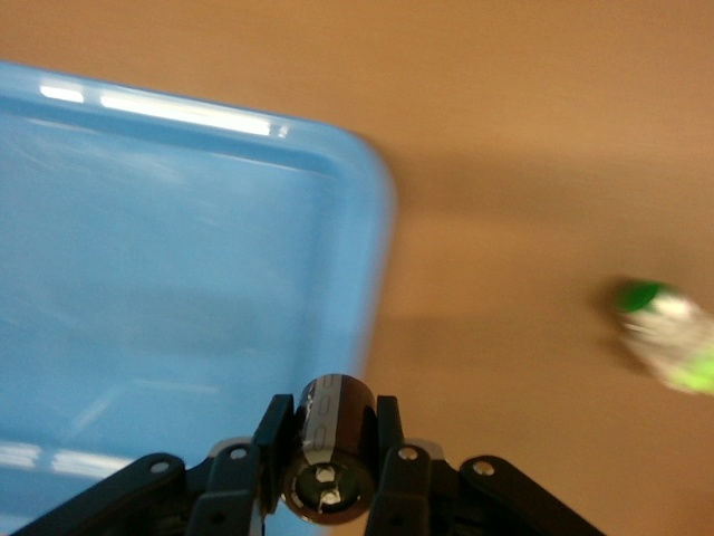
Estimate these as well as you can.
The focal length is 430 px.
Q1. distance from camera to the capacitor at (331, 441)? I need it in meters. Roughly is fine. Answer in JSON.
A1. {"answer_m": 0.13}

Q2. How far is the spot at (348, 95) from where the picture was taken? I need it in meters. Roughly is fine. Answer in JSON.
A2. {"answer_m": 0.22}

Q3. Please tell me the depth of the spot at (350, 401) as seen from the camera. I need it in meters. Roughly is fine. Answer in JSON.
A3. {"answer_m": 0.15}

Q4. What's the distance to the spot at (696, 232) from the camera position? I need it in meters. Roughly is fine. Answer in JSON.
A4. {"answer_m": 0.24}

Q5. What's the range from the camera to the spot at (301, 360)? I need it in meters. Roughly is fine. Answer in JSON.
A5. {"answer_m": 0.26}

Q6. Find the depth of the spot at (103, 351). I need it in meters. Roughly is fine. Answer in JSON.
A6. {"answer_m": 0.25}

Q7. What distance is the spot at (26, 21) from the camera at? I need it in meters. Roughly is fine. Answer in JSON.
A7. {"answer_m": 0.20}

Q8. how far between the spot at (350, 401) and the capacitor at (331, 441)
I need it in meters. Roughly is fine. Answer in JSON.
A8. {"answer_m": 0.02}

